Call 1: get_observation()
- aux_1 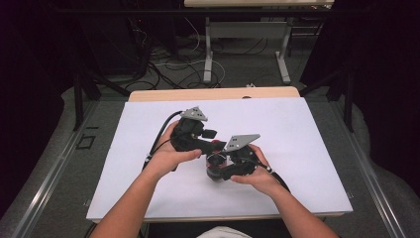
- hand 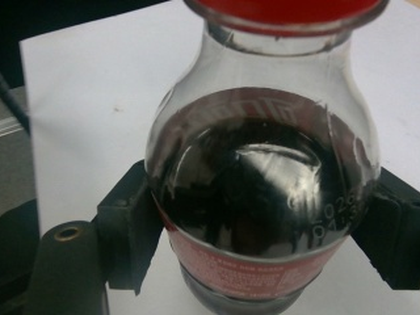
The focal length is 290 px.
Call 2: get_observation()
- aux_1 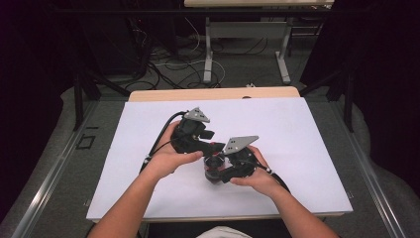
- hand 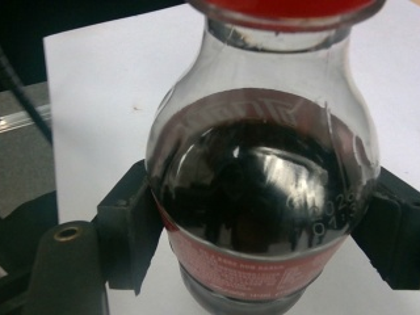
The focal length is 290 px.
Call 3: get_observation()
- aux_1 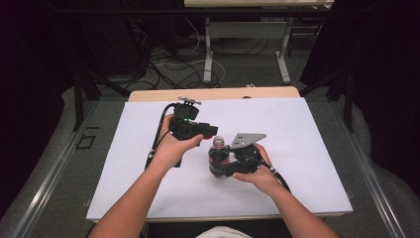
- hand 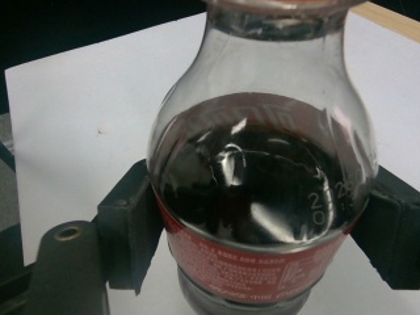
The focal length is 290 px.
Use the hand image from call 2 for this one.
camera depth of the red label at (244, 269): 7.1 cm
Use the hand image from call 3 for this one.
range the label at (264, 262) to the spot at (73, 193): 23.1 cm
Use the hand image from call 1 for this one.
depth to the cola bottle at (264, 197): 6.6 cm
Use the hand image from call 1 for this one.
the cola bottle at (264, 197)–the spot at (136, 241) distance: 3.7 cm
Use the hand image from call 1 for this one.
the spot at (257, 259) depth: 7.0 cm
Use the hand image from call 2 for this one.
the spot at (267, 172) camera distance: 6.3 cm
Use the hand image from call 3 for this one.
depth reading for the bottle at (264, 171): 6.5 cm
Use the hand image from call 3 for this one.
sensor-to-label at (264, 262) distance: 6.8 cm
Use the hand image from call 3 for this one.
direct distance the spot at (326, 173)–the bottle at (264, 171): 1.5 cm
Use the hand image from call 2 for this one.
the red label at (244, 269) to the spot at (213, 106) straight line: 4.1 cm
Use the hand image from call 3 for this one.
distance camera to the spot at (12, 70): 40.7 cm
